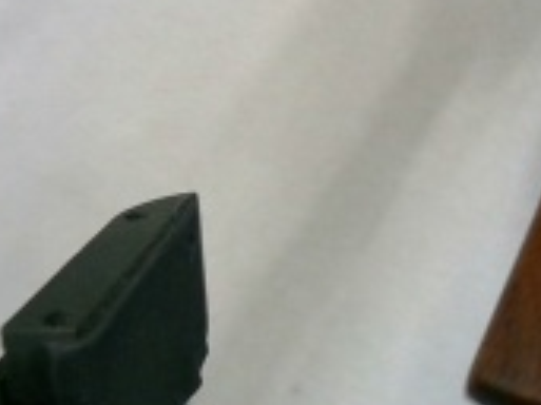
Q1. Need depth of pixel (463, 150) from the camera.
1. 0.02 m 2. 0.19 m 3. 0.09 m 4. 0.05 m
A1. 2. 0.19 m

Q2. Taking 0.091 m as the threshold, is pixel (172, 49) beyond it from the camera?
1. No 2. Yes
A2. 2. Yes

Q3. So how far away from us is pixel (330, 175) in this picture?
1. 0.19 m 2. 0.31 m
A3. 1. 0.19 m

Q4. Could you estimate how far pixel (74, 216) is from the camera?
1. 0.10 m 2. 0.19 m
A4. 2. 0.19 m

Q5. depth of pixel (26, 178)
1. 0.19 m 2. 0.35 m 3. 0.65 m
A5. 1. 0.19 m

Q6. Distance from pixel (330, 175) to pixel (463, 150)?
1. 0.15 m 2. 0.04 m 3. 0.10 m 4. 0.06 m
A6. 2. 0.04 m

Q7. From where this photo was taken, how far away is pixel (223, 292)?
1. 0.08 m 2. 0.28 m 3. 0.12 m 4. 0.18 m
A7. 4. 0.18 m

